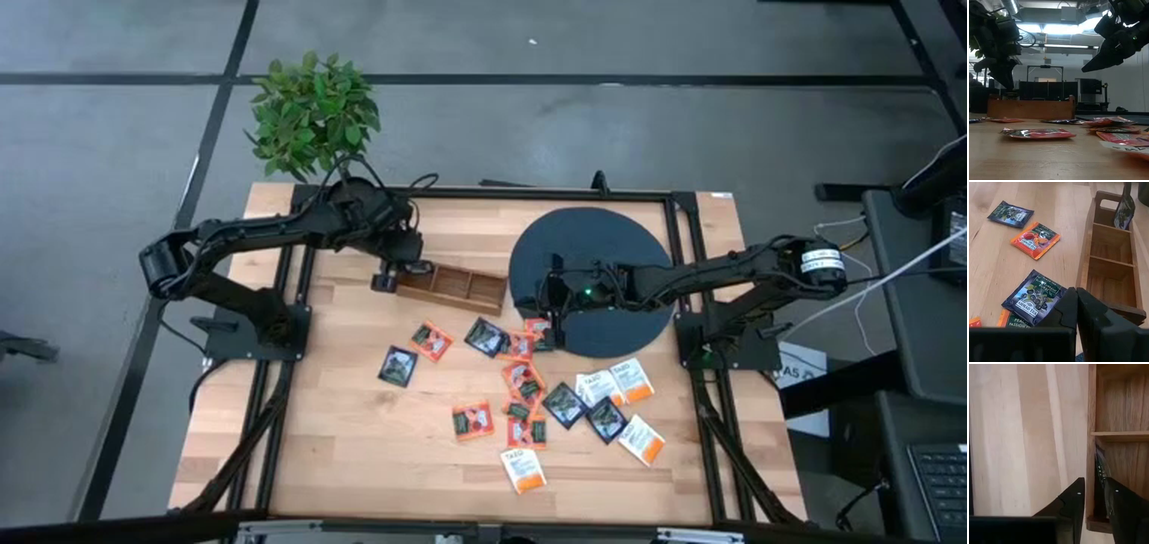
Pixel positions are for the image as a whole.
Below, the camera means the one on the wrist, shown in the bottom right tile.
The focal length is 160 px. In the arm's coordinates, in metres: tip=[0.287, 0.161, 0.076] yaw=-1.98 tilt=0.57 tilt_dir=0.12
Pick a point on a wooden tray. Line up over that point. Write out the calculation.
Wooden tray: at (1132, 454)
Spot straight below the gripper: (1112, 481)
Error right in the image: about 0.024 m
Error up in the image: about 0.029 m
Image right, in the arm's axes = (cos(yaw), sin(yaw)) = (cos(-1.98), sin(-1.98)) = (-0.398, -0.917)
Image up, in the arm's axes = (-sin(yaw), cos(yaw)) = (0.917, -0.398)
Move = error right * image right + error up * image up = 0.024 * (-0.398, -0.917) + 0.029 * (0.917, -0.398) = (0.017, -0.034) m
New position = tip + move = (0.287, 0.161) + (0.017, -0.034) = (0.304, 0.127) m
Length of the move = sqrt(0.017^2 + (-0.034)^2) = 0.038 m
Lined up before moving (within 0.02 m)? 0.038 >= 0.02, so no
